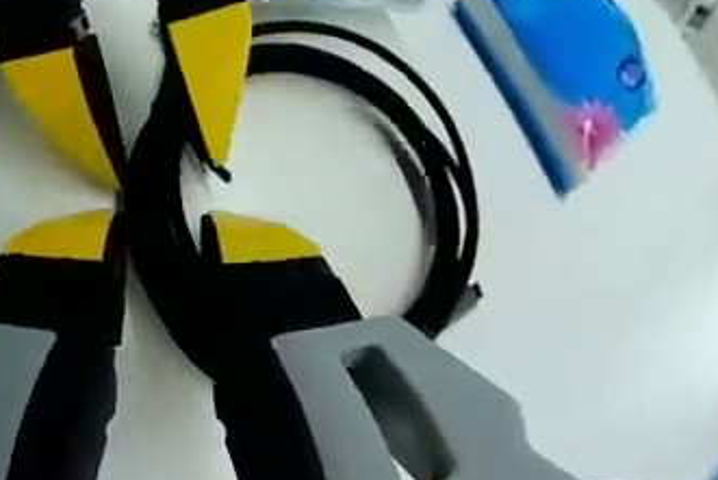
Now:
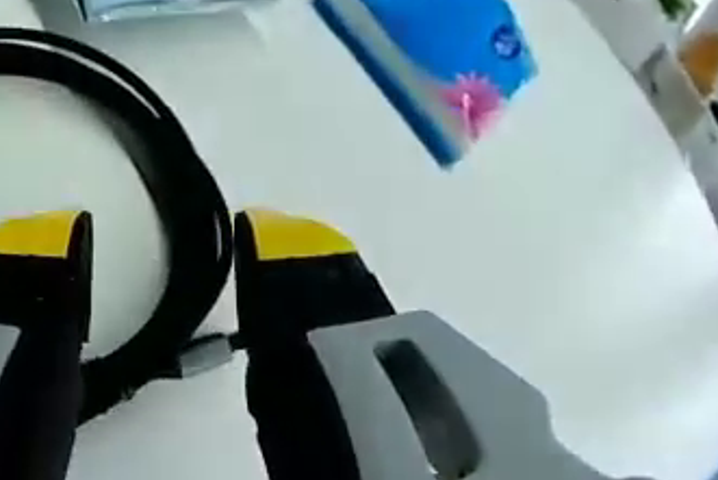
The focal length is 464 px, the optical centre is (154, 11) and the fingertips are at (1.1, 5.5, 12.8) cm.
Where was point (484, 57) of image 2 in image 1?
[610, 85]
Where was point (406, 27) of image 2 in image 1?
[541, 45]
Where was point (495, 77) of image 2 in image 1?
[618, 107]
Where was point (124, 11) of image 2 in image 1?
out of view
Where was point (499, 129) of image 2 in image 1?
[616, 162]
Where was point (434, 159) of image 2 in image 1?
[551, 185]
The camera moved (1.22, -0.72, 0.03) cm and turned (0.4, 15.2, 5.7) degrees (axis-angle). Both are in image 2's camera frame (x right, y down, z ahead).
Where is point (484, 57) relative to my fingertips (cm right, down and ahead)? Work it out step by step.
In image 1: (610, 85)
Lens distortion: too large to triangulate
Depth by eye ≈ 19.6 cm
Right of the camera ≈ 17.2 cm
Down from the camera ≈ 2.4 cm
From the fingertips = (right, down, depth) − fingertips = (17.2, 2.4, 19.6) − (1.1, 5.5, 12.8) = (16.1, -3.1, 6.8) cm
If I closed now, would that point be between the fingertips? no
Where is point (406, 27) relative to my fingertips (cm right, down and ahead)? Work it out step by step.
In image 1: (541, 45)
Lens distortion: too large to triangulate
Depth by eye ≈ 22.7 cm
Right of the camera ≈ 13.8 cm
Down from the camera ≈ 0.9 cm
From the fingertips = (right, down, depth) − fingertips = (13.8, 0.9, 22.7) − (1.1, 5.5, 12.8) = (12.7, -4.6, 9.9) cm
If I closed now, would that point be between the fingertips? no
